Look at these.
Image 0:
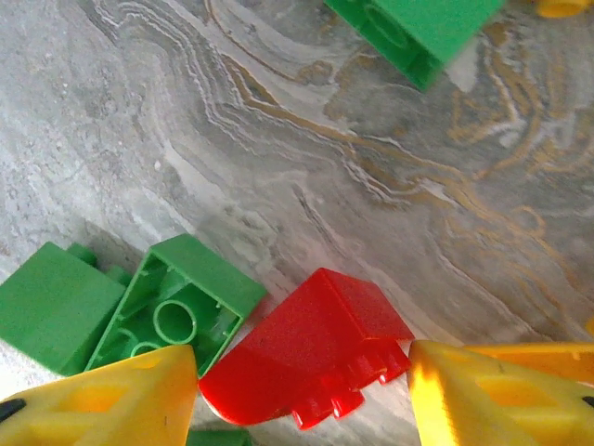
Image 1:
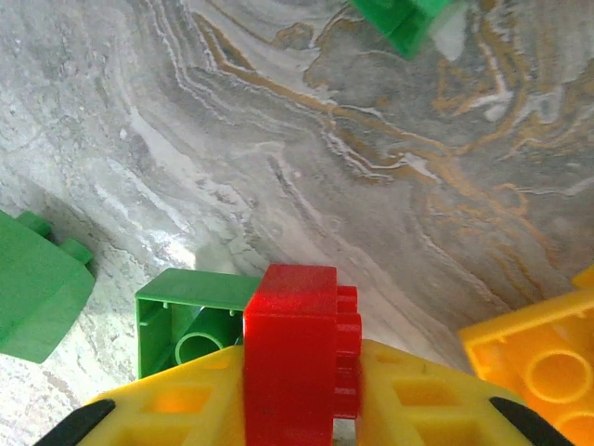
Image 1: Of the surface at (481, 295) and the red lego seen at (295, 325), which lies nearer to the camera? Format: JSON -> {"value": "red lego seen at (295, 325)"}
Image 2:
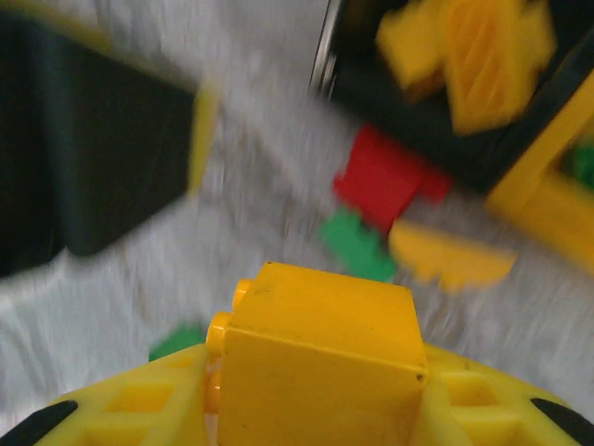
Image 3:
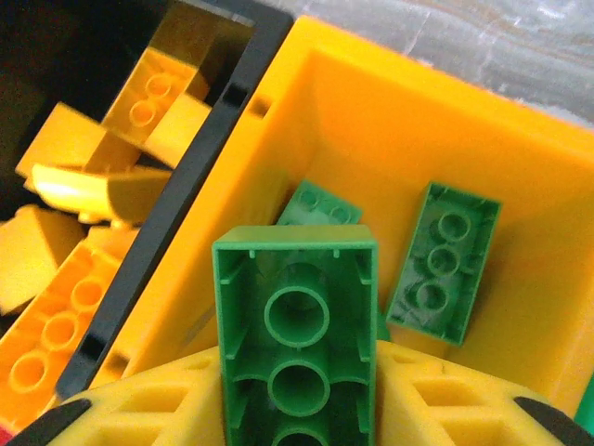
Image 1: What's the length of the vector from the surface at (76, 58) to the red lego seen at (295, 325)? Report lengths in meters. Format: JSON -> {"value_m": 0.098}
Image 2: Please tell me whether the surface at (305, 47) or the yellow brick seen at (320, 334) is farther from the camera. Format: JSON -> {"value": "surface at (305, 47)"}
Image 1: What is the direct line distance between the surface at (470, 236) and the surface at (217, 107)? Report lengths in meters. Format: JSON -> {"value_m": 0.077}
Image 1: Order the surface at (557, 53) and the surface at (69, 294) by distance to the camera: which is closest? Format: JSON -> {"value": "surface at (557, 53)"}
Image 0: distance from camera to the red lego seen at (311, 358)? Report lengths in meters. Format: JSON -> {"value_m": 0.085}
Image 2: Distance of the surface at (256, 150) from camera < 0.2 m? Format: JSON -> {"value": false}
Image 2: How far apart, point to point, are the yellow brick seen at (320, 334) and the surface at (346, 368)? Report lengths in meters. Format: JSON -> {"value_m": 0.008}
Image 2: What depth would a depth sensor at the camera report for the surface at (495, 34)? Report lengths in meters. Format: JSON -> {"value_m": 0.174}
